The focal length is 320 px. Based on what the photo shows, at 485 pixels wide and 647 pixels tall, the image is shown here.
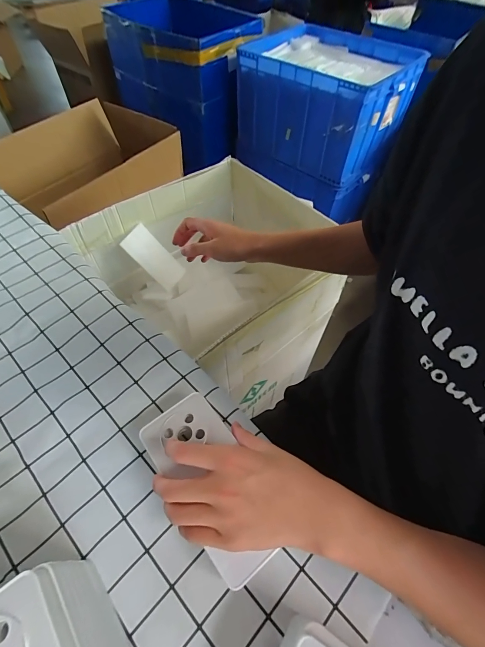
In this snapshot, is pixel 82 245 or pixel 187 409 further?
pixel 82 245

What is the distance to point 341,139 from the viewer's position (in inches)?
43.77

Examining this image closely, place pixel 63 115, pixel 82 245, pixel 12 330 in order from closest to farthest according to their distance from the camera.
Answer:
pixel 12 330
pixel 82 245
pixel 63 115

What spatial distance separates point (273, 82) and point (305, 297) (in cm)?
97.7

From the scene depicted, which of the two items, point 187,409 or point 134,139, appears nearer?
point 187,409

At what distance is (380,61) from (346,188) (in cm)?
44.5

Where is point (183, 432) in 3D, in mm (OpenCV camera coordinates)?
(-62, 114, 330)

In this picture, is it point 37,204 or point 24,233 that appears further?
point 37,204

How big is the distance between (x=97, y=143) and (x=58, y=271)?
906 millimetres

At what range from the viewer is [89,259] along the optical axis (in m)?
0.67

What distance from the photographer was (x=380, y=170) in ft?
4.60

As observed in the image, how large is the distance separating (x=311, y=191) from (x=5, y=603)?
137.1 cm

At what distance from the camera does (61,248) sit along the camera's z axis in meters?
0.55

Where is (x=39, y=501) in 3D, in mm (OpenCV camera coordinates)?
(-212, 186, 330)

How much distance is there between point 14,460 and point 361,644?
0.39 meters

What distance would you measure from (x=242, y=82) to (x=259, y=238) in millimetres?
1109

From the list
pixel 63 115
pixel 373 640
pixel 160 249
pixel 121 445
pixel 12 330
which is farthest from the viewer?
pixel 63 115

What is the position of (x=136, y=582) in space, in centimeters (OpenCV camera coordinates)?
(-9.9, 24.1, 29.4)

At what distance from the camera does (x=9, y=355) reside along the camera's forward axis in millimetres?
425

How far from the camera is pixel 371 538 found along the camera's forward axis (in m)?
0.24

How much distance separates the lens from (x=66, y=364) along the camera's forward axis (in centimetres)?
41.9

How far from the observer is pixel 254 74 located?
1163mm

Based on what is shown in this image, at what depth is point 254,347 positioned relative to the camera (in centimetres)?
57.2
